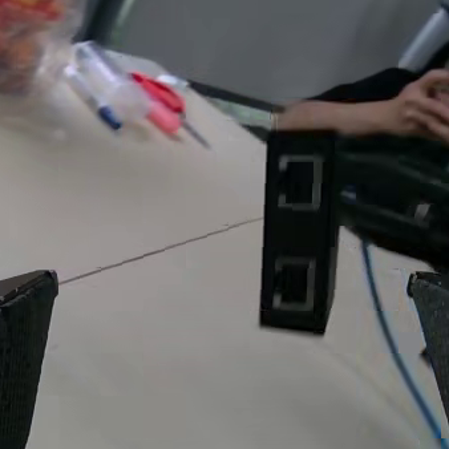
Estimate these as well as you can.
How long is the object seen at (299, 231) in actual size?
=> Along its longest axis, the object seen at (299, 231) measures 6.0 cm.
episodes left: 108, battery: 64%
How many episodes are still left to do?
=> There are 108 episodes left.
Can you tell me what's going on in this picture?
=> A black object with two square, metal-rimmed openings is seen close up above a pale tabletop, with pens and a red-handled tool at the back, a blue cable on the right and a person's hand at the upper right.
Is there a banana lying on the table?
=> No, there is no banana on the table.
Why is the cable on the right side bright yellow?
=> The cable on the right is actually blue, not yellow.
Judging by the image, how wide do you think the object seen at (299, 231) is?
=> The width across the object seen at (299, 231) works out to 2.2 cm.
